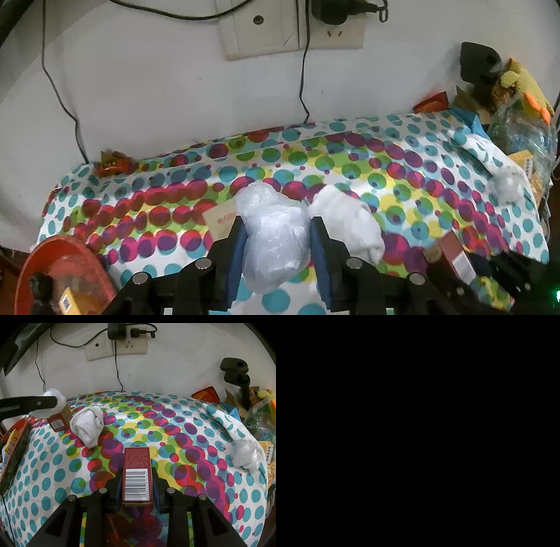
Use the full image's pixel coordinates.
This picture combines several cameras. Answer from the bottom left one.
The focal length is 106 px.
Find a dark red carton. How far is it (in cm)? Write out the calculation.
Pixel: (137, 474)
Edge pixels: (122, 476), (152, 476)
Apparent size = 152 − 122 = 30 px
Actual size ≈ 2.8 cm
Depth = focal length × actual size ÷ apparent size = 106 × 2.8 ÷ 30 = 9.9 cm
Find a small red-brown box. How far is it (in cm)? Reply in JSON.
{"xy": [59, 421], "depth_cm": 17.7}
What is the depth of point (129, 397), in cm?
25.8
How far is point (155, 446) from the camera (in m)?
0.156
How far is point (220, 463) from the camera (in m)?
0.125
